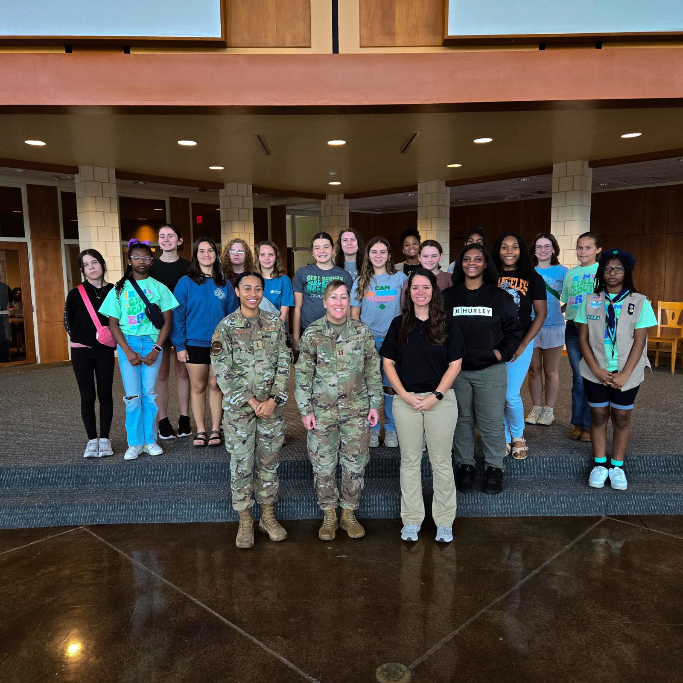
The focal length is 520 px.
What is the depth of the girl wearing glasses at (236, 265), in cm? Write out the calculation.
Edges: (233, 238), (233, 286)
Actual size ≈ 36.9 cm
Size in pixels = 286 − 238 = 48 px
Distance from the camera = focal length × actual size ÷ size in pixels = 520 × 36.9 ÷ 48 = 399.8 cm
